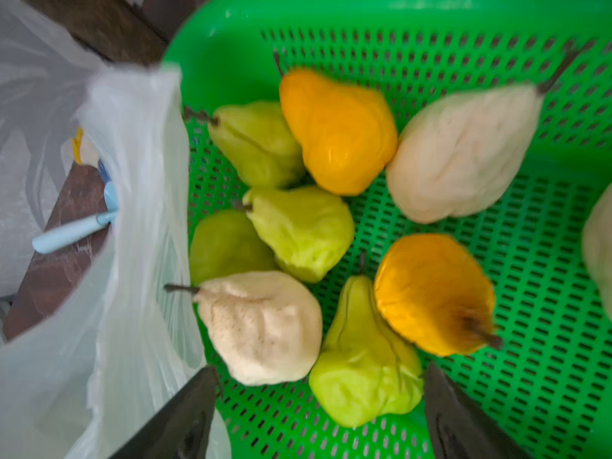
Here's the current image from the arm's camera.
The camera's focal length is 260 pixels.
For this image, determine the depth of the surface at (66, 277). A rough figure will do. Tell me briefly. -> It's about 38 centimeters away.
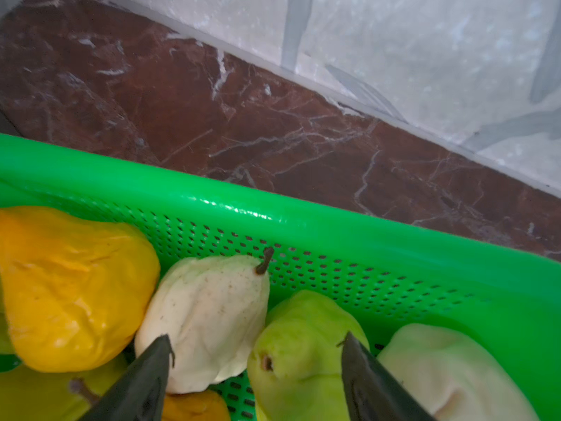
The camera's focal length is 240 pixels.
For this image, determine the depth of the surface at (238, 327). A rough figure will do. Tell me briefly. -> It's about 11 centimeters away.
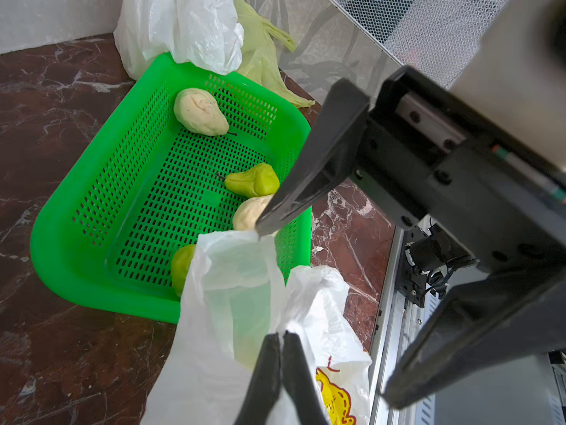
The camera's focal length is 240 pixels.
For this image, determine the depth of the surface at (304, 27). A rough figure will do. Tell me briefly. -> It's about 67 centimeters away.
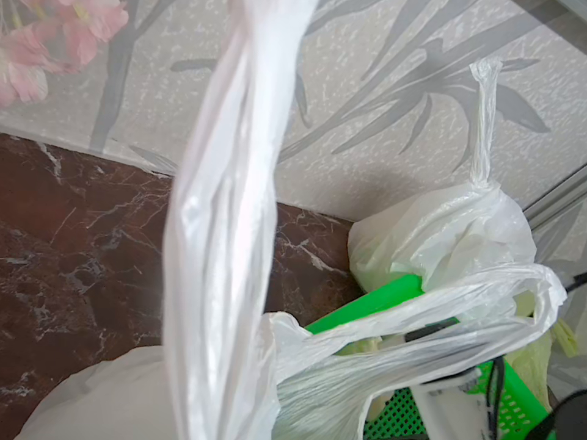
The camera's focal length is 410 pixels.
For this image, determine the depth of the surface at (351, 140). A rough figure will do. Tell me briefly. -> It's about 66 centimeters away.
